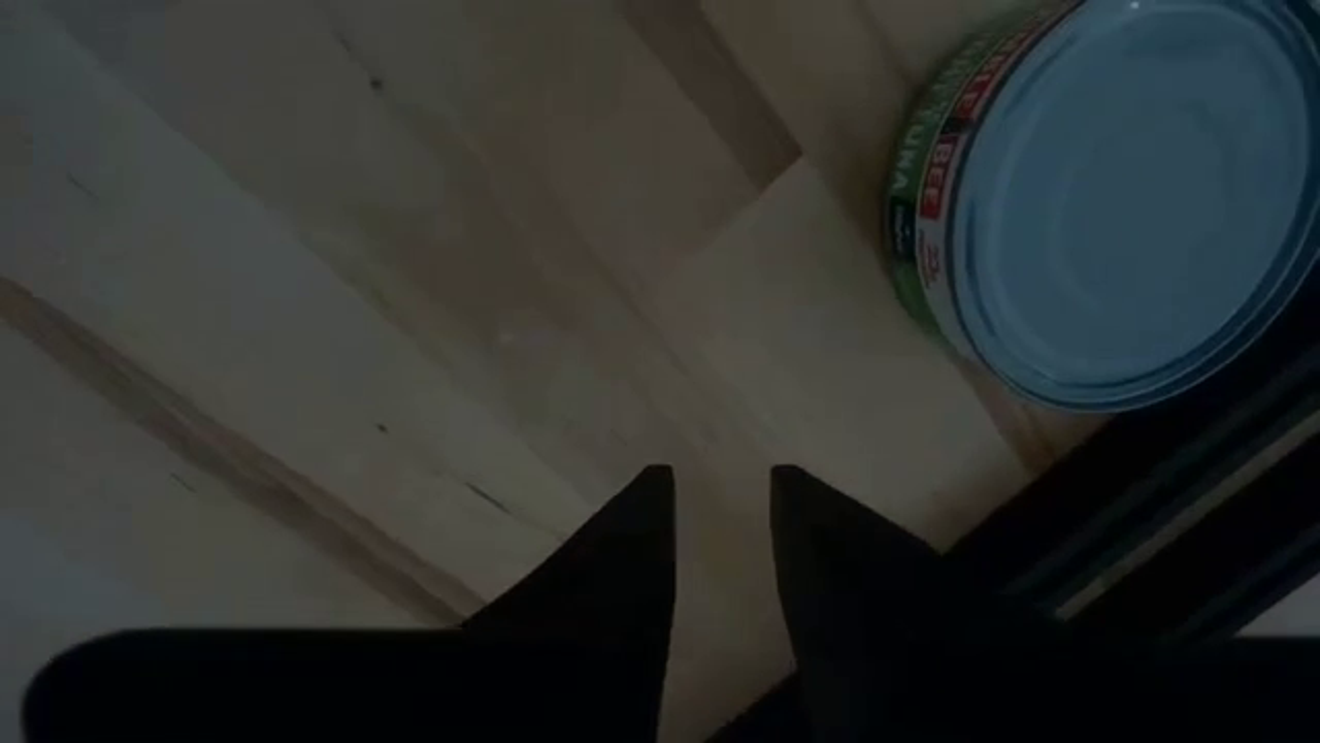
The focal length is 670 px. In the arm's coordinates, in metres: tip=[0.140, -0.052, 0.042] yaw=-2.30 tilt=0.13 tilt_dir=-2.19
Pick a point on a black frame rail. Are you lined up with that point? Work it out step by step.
Black frame rail: pixel (1156, 519)
Where the gripper would land: (681, 383)
Gap right in the picture: about 0.122 m
Gap up in the picture: about -0.037 m
Picture right, in the arm's axes = (cos(yaw), sin(yaw)) = (cos(-2.30), sin(-2.30)) = (-0.666, -0.746)
Picture up, in the arm's axes = (-sin(yaw), cos(yaw)) = (0.746, -0.666)
Move = gap right * picture right + gap up * picture up = 0.122 * (-0.666, -0.746) + (-0.037) * (0.746, -0.666) = (-0.109, -0.066) m
Goal = tip + move = (0.140, -0.052) + (-0.109, -0.066) = (0.031, -0.118) m
Distance to move = sqrt((-0.109)^2 + (-0.066)^2) = 0.127 m
Lined up (within 0.02 m)? 0.127 >= 0.02, so no
